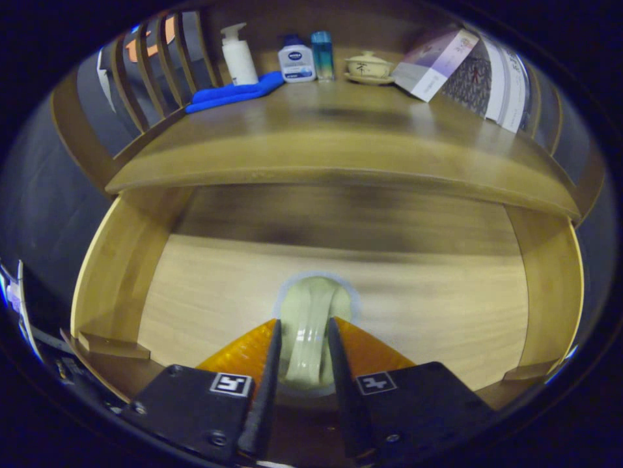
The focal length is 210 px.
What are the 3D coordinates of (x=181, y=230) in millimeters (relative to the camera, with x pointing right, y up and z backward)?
(-177, 6, -246)

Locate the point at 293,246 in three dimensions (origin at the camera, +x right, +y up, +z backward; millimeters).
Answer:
(-19, -16, -225)

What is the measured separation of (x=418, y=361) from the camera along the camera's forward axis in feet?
0.462

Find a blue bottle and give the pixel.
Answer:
(321, 54)

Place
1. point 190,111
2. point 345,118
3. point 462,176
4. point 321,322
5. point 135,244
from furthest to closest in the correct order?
point 190,111, point 135,244, point 345,118, point 321,322, point 462,176

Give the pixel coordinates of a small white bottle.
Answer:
(296, 59)

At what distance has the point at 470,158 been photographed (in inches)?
4.59

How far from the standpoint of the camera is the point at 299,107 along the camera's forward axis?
184 mm

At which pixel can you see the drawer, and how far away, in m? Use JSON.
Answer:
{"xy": [207, 287], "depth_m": 0.202}

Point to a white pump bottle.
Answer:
[238, 54]

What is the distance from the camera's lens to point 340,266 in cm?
20.8

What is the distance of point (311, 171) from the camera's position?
11.6cm

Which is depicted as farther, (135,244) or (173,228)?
(173,228)

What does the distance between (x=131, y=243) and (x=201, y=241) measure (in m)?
0.094

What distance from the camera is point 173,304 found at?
0.618 feet

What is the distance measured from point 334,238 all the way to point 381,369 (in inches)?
6.65

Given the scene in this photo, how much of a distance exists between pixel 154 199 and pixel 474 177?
1.050ft

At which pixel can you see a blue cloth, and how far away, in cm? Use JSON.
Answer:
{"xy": [236, 94], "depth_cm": 22.5}

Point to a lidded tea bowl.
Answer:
(368, 66)

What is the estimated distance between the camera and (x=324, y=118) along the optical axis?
0.158 m

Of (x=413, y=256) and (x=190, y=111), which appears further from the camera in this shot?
(x=190, y=111)

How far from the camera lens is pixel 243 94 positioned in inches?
8.83

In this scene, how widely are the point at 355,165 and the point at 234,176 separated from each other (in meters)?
0.076
